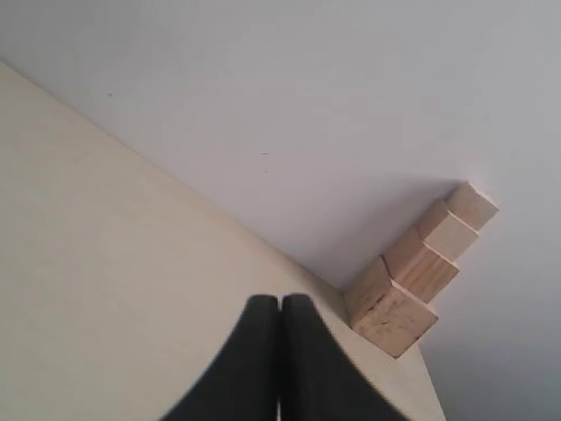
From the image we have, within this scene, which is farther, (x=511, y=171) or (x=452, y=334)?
(x=452, y=334)

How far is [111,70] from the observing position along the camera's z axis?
0.621 m

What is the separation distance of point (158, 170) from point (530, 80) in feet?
1.457

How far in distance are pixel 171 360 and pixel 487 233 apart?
44.0 centimetres

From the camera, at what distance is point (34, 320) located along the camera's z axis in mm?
378

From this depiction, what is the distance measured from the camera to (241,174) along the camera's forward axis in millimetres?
672

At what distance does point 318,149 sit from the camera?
0.652 m

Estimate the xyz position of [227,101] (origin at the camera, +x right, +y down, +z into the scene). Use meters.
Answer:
(-0.062, -0.127, 0.631)

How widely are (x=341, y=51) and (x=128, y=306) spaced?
351 mm

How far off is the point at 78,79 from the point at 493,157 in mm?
494

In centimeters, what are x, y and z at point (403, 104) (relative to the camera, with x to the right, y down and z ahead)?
(14.1, -12.1, 62.4)

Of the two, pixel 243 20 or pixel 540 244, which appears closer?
pixel 243 20

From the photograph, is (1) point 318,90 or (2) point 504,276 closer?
(1) point 318,90

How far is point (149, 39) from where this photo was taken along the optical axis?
60.4cm

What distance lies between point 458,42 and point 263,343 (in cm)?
57.3

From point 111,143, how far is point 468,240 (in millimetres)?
437

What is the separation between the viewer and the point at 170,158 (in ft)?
2.184

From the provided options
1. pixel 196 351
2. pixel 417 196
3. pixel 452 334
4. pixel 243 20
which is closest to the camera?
pixel 196 351

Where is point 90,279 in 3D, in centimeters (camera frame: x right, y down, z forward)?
(-15.3, 5.5, 44.5)

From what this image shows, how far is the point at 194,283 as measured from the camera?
54.0 cm

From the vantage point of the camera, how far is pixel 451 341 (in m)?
0.775

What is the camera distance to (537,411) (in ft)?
2.711

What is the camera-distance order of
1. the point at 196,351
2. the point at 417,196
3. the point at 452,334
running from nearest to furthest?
the point at 196,351 < the point at 417,196 < the point at 452,334
